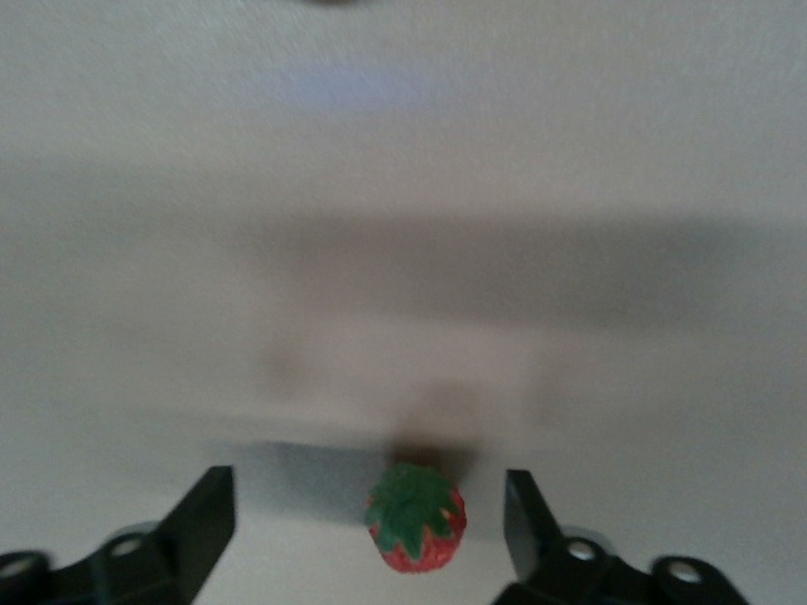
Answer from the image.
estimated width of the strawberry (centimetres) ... 3.0
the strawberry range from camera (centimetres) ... 14.1
